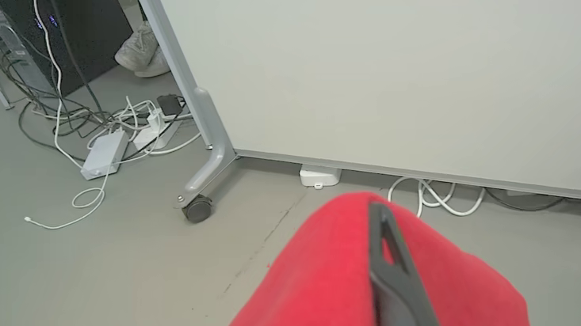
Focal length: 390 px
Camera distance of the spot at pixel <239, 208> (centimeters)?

About 95.3 cm.

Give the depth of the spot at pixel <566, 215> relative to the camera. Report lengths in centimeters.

About 66.2 cm.

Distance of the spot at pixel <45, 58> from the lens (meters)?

About 1.746 m.

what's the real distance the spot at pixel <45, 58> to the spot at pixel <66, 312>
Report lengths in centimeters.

About 125.9 cm.

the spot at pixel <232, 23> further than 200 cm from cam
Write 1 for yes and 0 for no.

0

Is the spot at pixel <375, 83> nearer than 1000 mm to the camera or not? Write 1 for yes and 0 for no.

1

